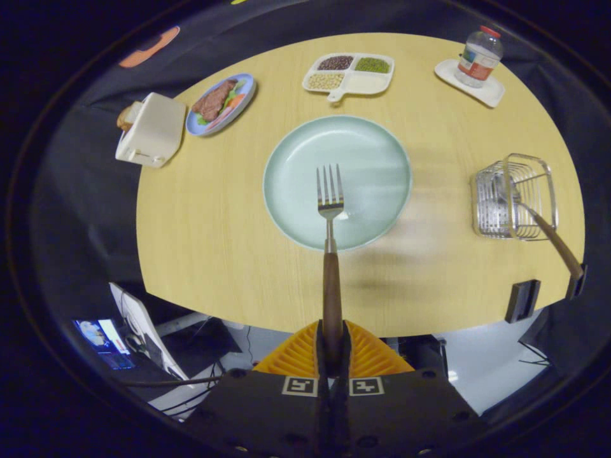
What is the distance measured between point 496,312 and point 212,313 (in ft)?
1.796

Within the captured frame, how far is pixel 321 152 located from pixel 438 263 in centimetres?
24.9

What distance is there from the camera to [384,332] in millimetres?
260

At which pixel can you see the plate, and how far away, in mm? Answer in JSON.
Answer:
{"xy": [366, 159], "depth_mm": 265}

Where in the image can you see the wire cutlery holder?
[516, 197]

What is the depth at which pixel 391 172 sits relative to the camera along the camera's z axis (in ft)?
0.825

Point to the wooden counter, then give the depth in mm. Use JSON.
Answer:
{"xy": [233, 255], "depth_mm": 354}

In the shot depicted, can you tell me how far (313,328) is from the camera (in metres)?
0.119

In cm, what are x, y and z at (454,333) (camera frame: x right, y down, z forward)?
(86.3, 73.8, 82.5)

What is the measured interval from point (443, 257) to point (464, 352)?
51.95 inches

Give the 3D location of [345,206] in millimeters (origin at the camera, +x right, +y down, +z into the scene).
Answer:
(55, -36, 279)

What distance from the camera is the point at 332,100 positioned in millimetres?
269

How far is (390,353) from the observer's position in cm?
8.1

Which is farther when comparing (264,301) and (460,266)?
(264,301)

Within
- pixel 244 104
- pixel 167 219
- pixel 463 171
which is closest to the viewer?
pixel 463 171

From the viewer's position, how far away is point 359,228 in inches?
10.59

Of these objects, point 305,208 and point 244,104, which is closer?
point 305,208

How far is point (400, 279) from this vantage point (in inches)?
9.95

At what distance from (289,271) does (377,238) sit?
0.149 m

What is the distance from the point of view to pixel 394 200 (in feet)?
0.814

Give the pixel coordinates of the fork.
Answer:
(330, 210)

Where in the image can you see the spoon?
(543, 224)
